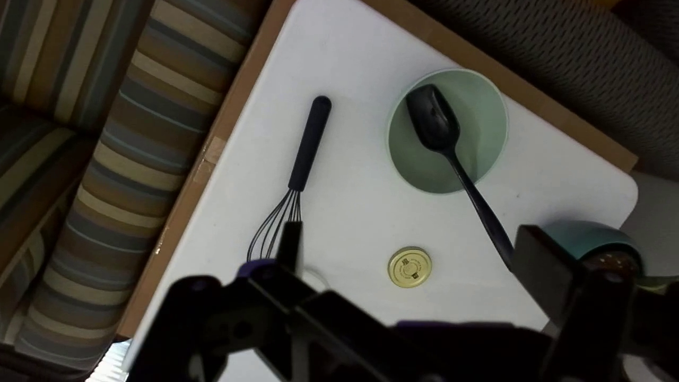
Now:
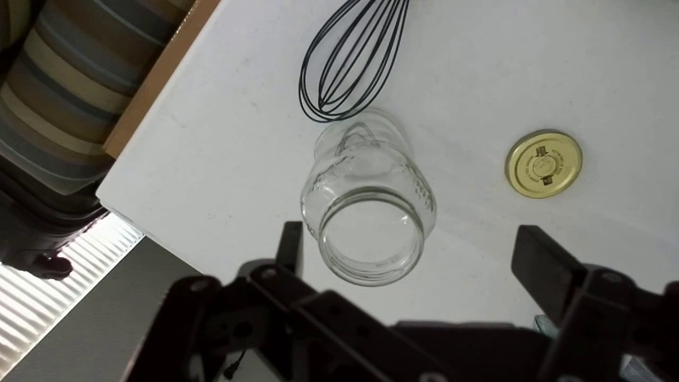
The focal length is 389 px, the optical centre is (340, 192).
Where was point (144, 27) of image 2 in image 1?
[131, 247]
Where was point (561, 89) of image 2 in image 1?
[404, 225]
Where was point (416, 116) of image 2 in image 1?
[325, 261]
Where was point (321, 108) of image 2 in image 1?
hidden
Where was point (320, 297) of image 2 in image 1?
on the gripper
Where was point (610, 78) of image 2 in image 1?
[428, 212]
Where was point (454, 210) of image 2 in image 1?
[367, 306]
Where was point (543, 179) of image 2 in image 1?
[412, 276]
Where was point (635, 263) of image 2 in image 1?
[487, 304]
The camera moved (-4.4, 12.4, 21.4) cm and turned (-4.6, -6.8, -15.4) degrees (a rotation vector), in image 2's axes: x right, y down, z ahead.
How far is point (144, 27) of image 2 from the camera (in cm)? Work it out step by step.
Match in image 1: (131, 247)
Lens distortion: small
Corrected for the turn = (131, 247) rotated by (4.6, 6.8, 15.4) degrees = (185, 166)
Parallax in y = 166 - 27 = 139 px
Pixels from centre = 166 - 192 = -26 px
Depth = (focal length * move down - pixels from centre * move ahead) / parallax = (389 * 12.4 - (-26) * 21.4) / 139 = (4823.6 - (-556.4)) / 139 = 5380 / 139 = 38.7 cm
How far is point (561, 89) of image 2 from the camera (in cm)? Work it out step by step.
Match in image 1: (404, 225)
Lens distortion: small
Corrected for the turn = (404, 225) rotated by (4.6, 6.8, 15.4) degrees = (444, 217)
Parallax in y = 217 - 89 = 128 px
Pixels from centre = 217 - 192 = 25 px
Depth = (focal length * move down - pixels from centre * move ahead) / parallax = (389 * 12.4 - 25 * 21.4) / 128 = (4823.6 - 535) / 128 = 4288.6 / 128 = 33.5 cm
